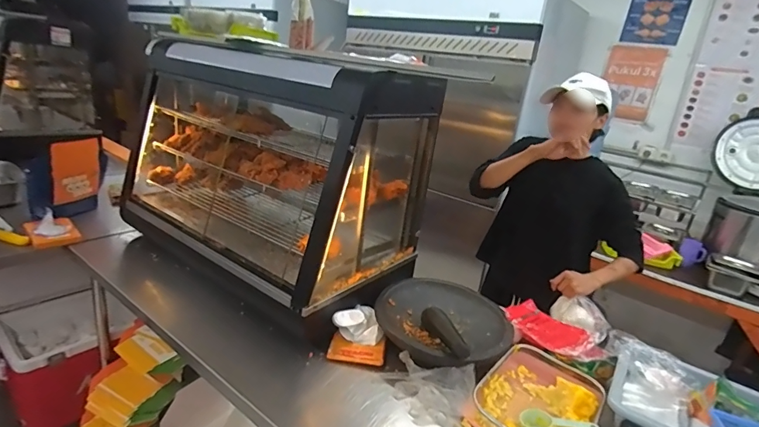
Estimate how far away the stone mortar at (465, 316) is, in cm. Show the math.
Endpoints: (374, 309), (513, 340)
True size ≈ 37.0 cm
Size in pixels = sqrt((513 - 374)^2 + (340 - 309)^2) = 142 px
Focal length ≈ 420 px
Distance = focal length * true size / size in pixels = 420 * 37.0 / 142 = 109.4 cm
